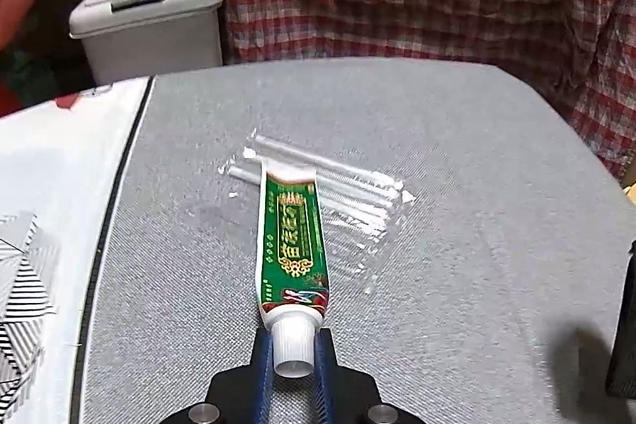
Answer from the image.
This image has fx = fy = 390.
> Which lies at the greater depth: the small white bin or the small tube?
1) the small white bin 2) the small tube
1
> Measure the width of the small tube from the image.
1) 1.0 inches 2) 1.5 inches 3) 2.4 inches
1
